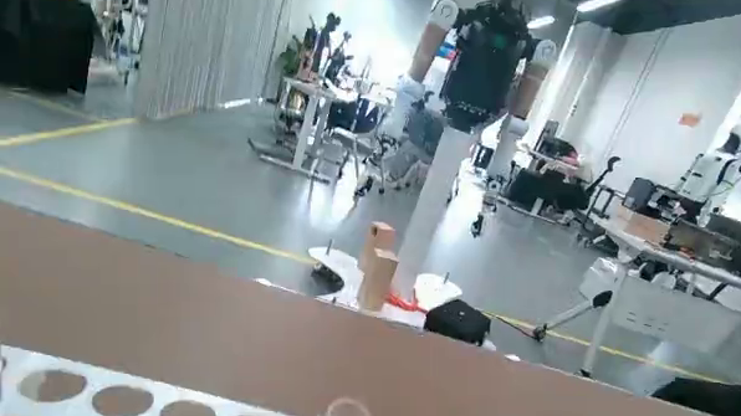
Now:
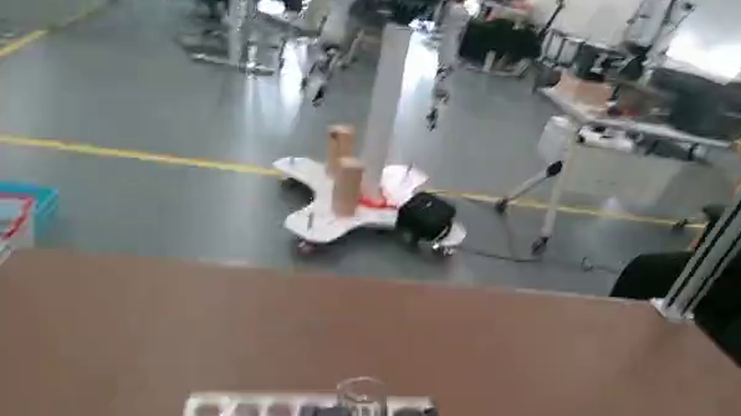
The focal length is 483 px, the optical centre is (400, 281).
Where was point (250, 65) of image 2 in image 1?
[310, 172]
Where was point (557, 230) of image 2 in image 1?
[599, 368]
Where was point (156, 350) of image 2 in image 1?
[30, 320]
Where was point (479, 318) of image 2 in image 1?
[518, 392]
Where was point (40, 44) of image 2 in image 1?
[129, 128]
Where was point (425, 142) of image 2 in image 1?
[466, 262]
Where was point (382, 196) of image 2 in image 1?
[413, 298]
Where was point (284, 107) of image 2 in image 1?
[332, 210]
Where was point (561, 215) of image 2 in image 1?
[604, 354]
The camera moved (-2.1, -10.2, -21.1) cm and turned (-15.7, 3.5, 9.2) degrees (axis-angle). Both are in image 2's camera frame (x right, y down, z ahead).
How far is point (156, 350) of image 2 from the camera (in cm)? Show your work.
Match in image 1: (30, 320)
Lens distortion: small
Without the rotation = (30, 320) rotated by (15.7, -3.5, -9.2) degrees = (-18, 250)
Parallax in x = -18 - 156 = -174 px
Pixels from centre = -18 - 400 = -418 px
Depth = (focal length * move right - pixels from centre * move ahead) / parallax = (483 * (-2.1) - (-418) * (-21.1)) / (-174) = (-1014.3 - 8819.8) / (-174) = -9834.1 / (-174) = 56.5 cm
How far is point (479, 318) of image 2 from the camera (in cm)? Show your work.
Match in image 1: (518, 392)
Lens distortion: small
Without the rotation = (518, 392) rotated by (15.7, -3.5, -9.2) degrees = (490, 240)
Parallax in y = 240 - 318 = -78 px
Pixels from centre = 240 - 281 = -41 px
Depth = (focal length * move down - pixels from centre * move ahead) / parallax = (483 * (-10.2) - (-41) * (-21.1)) / (-78) = (-4926.6 - 865.1) / (-78) = -5791.7 / (-78) = 74.3 cm
